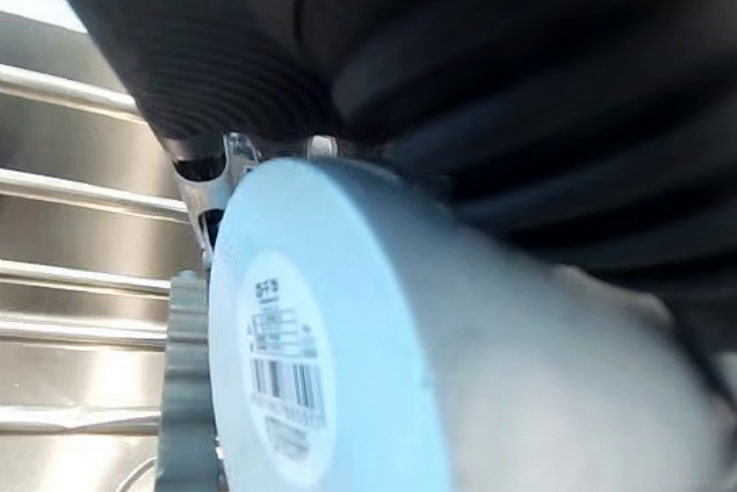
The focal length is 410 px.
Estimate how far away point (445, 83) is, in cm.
5.2
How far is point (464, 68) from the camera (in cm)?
5.0
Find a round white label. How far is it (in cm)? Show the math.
Location: (289, 379)
Opposite edges: (273, 252), (302, 485)
Span in pixels = √((302 - 273)² + (485 - 252)²) = 235 px
Physical span ≈ 3.7 cm
Distance = focal length × physical span / span in pixels = 410 × 3.7 / 235 = 6.5 cm
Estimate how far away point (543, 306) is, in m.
0.055
